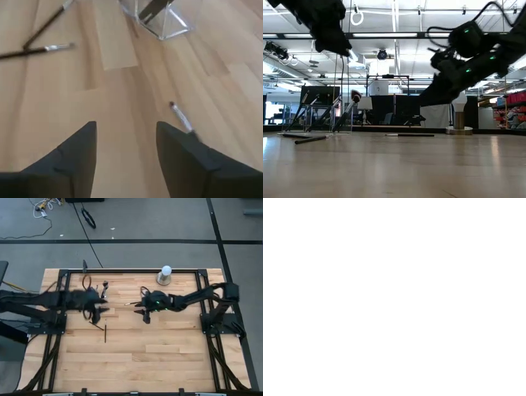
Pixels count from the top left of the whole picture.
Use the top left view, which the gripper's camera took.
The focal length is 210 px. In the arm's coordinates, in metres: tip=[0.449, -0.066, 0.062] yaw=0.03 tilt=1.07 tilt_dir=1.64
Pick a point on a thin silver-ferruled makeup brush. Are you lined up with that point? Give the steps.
Thin silver-ferruled makeup brush: pixel (181, 117)
Spot straight below the gripper: (128, 179)
Offset right in the image ≈ 0.055 m
Offset up in the image ≈ 0.055 m
Image right, in the arm's axes = (cos(yaw), sin(yaw)) = (cos(0.03), sin(0.03)) = (1.000, 0.030)
Image up, in the arm's axes = (-sin(yaw), cos(yaw)) = (-0.030, 1.000)
Move = offset right × image right + offset up × image up = 0.055 × (1.000, 0.030) + 0.055 × (-0.030, 1.000) = (0.053, 0.057) m
Goal = tip + move = (0.449, -0.066) + (0.053, 0.057) = (0.502, -0.009) m
Length of the move = √(0.053² + 0.057²) = 0.078 m
Lined up (within 0.02 m)? 0.078 ≥ 0.02, so no
